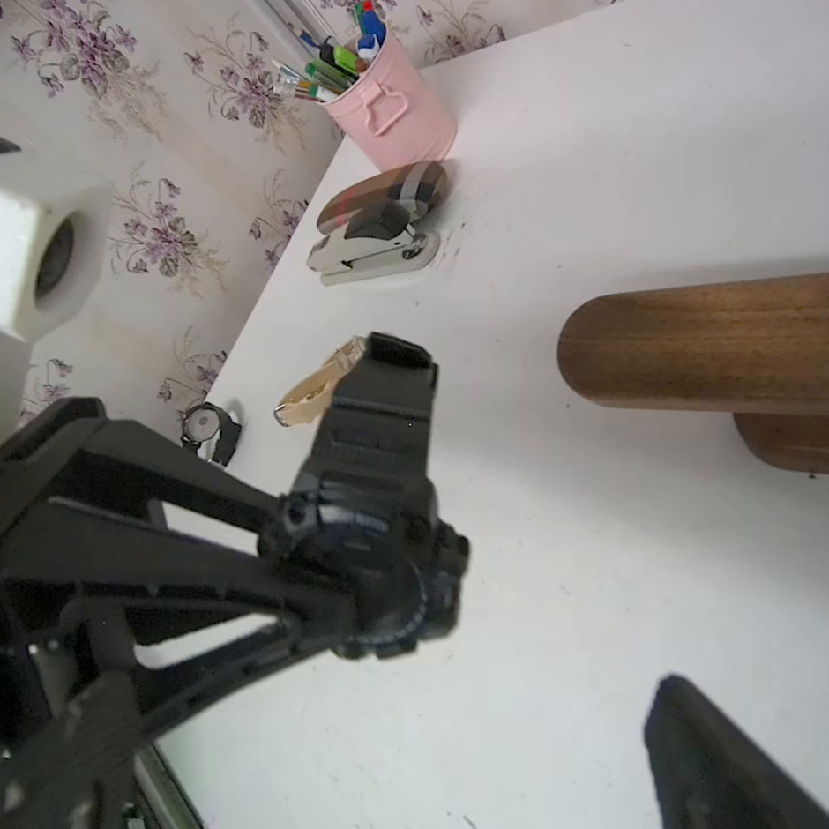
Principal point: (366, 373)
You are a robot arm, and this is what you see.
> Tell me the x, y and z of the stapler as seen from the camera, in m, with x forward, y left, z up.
(0.551, 0.007, 0.109)
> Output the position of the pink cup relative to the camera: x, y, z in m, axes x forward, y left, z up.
(0.558, -0.009, 0.224)
